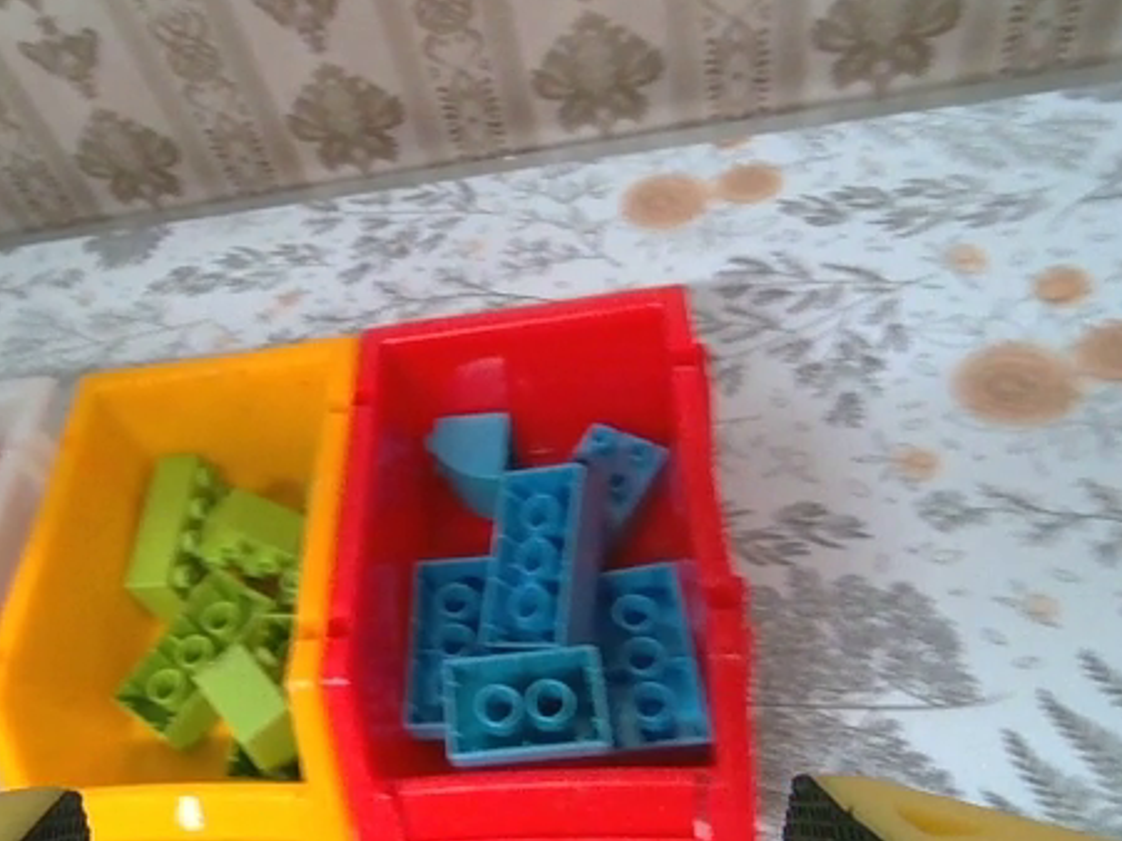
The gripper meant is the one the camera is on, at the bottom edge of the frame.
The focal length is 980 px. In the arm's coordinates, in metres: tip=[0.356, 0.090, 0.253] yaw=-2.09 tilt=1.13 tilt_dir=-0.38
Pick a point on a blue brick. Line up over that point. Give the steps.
Blue brick: at (548, 543)
Where the gripper would land: below the image
Error right in the image ≈ -0.009 m
Error up in the image ≈ 0.151 m
Image right, in the arm's axes = (cos(yaw), sin(yaw)) = (cos(-2.09), sin(-2.09)) = (-0.496, -0.868)
Image up, in the arm's axes = (-sin(yaw), cos(yaw)) = (0.868, -0.496)
Move = error right · image right + error up · image up = -0.009 · (-0.496, -0.868) + 0.151 · (0.868, -0.496) = (0.136, -0.067) m
Target = tip + move = (0.356, 0.090) + (0.136, -0.067) = (0.492, 0.023) m
Distance to move = √(0.136² + (-0.067)²) = 0.152 m
Lined up already (within 0.02 m)? 0.152 ≥ 0.02, so no
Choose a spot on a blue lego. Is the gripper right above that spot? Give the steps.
Blue lego: at (513, 705)
Where the gripper would land: below the image
Error right in the image ≈ -0.027 m
Error up in the image ≈ 0.099 m
Image right, in the arm's axes = (cos(yaw), sin(yaw)) = (cos(-2.09), sin(-2.09)) = (-0.496, -0.868)
Image up, in the arm's axes = (-sin(yaw), cos(yaw)) = (0.868, -0.496)
Move = error right · image right + error up · image up = -0.027 · (-0.496, -0.868) + 0.099 · (0.868, -0.496) = (0.099, -0.026) m
Target = tip + move = (0.356, 0.090) + (0.099, -0.026) = (0.455, 0.064) m
Distance to move = √(0.099² + (-0.026)²) = 0.102 m
Lined up (within 0.02 m)? 0.102 ≥ 0.02, so no
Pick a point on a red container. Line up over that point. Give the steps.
Red container: at (603, 359)
Where the gripper would land: below the image
Error right in the image ≈ 0.019 m
Error up in the image ≈ 0.218 m
Image right, in the arm's axes = (cos(yaw), sin(yaw)) = (cos(-2.09), sin(-2.09)) = (-0.496, -0.868)
Image up, in the arm's axes = (-sin(yaw), cos(yaw)) = (0.868, -0.496)
Move = error right · image right + error up · image up = 0.019 · (-0.496, -0.868) + 0.218 · (0.868, -0.496) = (0.180, -0.125) m
Target = tip + move = (0.356, 0.090) + (0.180, -0.125) = (0.536, -0.035) m
Distance to move = √(0.180² + (-0.125)²) = 0.219 m
Lined up already (within 0.02 m)? 0.219 ≥ 0.02, so no
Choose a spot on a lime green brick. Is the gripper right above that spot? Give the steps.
Lime green brick: at (165, 568)
Where the gripper would land: below the image
Error right in the image ≈ -0.161 m
Error up in the image ≈ 0.175 m
Image right, in the arm's axes = (cos(yaw), sin(yaw)) = (cos(-2.09), sin(-2.09)) = (-0.496, -0.868)
Image up, in the arm's axes = (-sin(yaw), cos(yaw)) = (0.868, -0.496)
Move = error right · image right + error up · image up = -0.161 · (-0.496, -0.868) + 0.175 · (0.868, -0.496) = (0.232, 0.053) m
Target = tip + move = (0.356, 0.090) + (0.232, 0.053) = (0.588, 0.143) m
Distance to move = √(0.232² + 0.053²) = 0.238 m
Lined up (within 0.02 m)? 0.238 ≥ 0.02, so no
